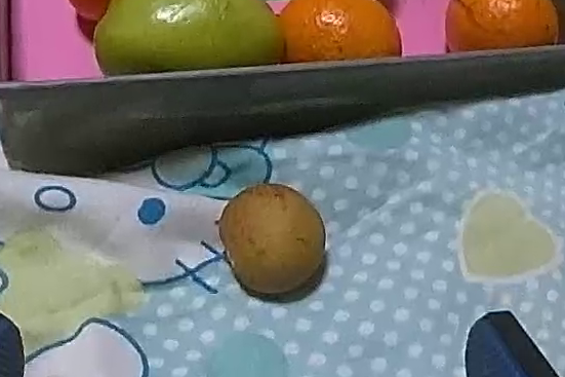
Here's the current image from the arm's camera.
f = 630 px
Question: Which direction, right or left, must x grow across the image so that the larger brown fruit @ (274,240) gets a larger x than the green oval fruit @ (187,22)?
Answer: right

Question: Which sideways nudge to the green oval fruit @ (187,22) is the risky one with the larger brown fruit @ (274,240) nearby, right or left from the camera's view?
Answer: right

